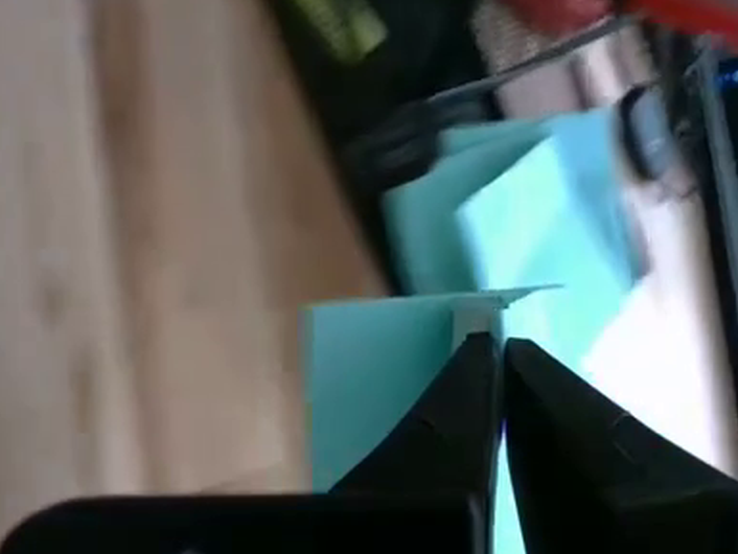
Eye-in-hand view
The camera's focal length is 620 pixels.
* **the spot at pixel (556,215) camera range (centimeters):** 23
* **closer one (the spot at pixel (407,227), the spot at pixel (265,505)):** spot at pixel (265,505)
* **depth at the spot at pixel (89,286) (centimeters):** 17
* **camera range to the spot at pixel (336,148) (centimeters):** 23
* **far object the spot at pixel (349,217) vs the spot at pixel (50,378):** spot at pixel (349,217)
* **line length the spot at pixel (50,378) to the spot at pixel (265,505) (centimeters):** 15
